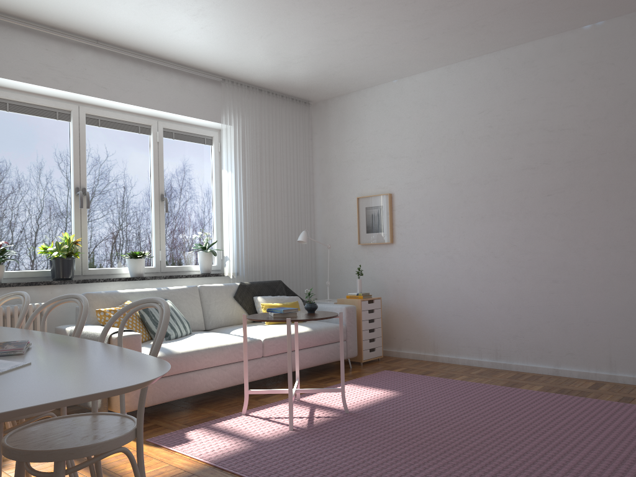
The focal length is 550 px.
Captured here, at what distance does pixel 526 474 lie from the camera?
2570mm

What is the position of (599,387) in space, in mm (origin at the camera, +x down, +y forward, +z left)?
(1073, 4248, -2173)

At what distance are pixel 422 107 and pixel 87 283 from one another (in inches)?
140

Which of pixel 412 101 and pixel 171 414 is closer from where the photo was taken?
pixel 171 414

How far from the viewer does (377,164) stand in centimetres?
594

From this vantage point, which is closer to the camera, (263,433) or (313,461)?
(313,461)

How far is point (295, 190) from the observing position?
6.25m

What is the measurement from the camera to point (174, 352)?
379 centimetres

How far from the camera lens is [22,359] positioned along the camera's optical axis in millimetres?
1605

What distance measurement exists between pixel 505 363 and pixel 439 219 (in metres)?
1.49

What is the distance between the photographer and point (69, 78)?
4.44 m

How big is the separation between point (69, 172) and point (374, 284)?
3.19 meters

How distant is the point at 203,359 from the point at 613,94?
3.80 m

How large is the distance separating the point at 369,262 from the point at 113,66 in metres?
3.16

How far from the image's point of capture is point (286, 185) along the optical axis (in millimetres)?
6102

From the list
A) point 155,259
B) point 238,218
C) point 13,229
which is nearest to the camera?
point 13,229

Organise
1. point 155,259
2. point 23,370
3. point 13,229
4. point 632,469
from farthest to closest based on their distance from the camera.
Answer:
point 155,259, point 13,229, point 632,469, point 23,370

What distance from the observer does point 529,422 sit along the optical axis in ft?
11.0

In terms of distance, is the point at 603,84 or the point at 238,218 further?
the point at 238,218

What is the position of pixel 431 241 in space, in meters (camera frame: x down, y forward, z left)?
(-0.06, 5.50, -1.14)

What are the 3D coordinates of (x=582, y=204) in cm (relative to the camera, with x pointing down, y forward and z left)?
(-36, 456, -219)

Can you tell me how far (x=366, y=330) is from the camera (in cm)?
543

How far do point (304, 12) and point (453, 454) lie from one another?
10.6ft
